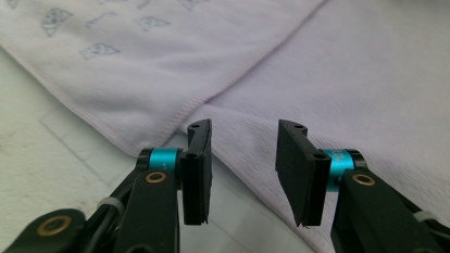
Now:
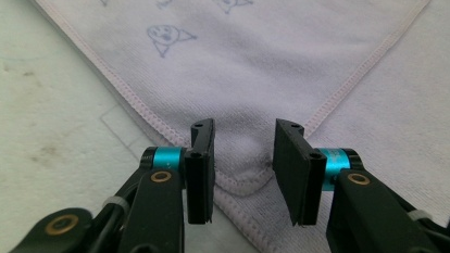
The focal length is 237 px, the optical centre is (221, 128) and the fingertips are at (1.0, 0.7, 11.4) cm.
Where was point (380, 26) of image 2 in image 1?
[270, 32]
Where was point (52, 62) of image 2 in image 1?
[2, 82]
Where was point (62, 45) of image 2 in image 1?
[12, 68]
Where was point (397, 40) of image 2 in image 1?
[282, 41]
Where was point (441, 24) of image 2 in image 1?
[323, 29]
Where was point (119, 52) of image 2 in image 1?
[59, 69]
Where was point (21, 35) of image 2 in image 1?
out of view
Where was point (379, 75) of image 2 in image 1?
[266, 68]
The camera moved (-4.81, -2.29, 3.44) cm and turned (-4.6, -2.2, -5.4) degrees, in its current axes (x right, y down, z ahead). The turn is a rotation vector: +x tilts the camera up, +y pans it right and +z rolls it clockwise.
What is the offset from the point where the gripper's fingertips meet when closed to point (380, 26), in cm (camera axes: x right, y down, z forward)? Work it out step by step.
In image 1: (270, 32)
Lens distortion: small
Without the rotation = (270, 32) rotated by (4.6, 2.2, 5.4) degrees = (292, 14)
Disparity in x = 292 - 380 = -88 px
Pixels from centre = 292 - 221 = 71 px
Depth = (focal length * move right - pixels from centre * move ahead) / disparity = (237 * (-4.81) - 71 * 3.44) / (-88) = (-1139.97 - 244.24) / (-88) = -1384.21 / (-88) = 15.7 cm
Right of the camera ~ 10.7 cm
Down from the camera ~ -6.8 cm
Offset = (right, down, depth) - fingertips = (10.7, -6.8, 15.7) - (1.0, 0.7, 11.4) = (9.7, -7.5, 4.3) cm
Is that point where the fingertips would close? no
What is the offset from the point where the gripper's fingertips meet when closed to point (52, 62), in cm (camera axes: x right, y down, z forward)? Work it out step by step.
In image 1: (2, 82)
Lens distortion: small
Without the rotation = (2, 82) rotated by (4.6, 2.2, 5.4) degrees = (20, 44)
Disparity in x = 20 - 52 = -32 px
Pixels from centre = 20 - 221 = -201 px
Depth = (focal length * move right - pixels from centre * move ahead) / disparity = (237 * (-4.81) - (-201) * 3.44) / (-32) = (-1139.97 - (-691.44)) / (-32) = -448.53 / (-32) = 14.0 cm
Right of the camera = (x - centre x) * depth / focal length = (52 - 221) * 14.0 / 237 = -10.0 cm
Down from the camera = (y - centre y) * depth / focal length = (62 - 128) * 14.0 / 237 = -3.9 cm
Offset = (right, down, depth) - fingertips = (-10.0, -3.9, 14.0) - (1.0, 0.7, 11.4) = (-11.0, -4.6, 2.6) cm
Is that point where the fingertips would close? no
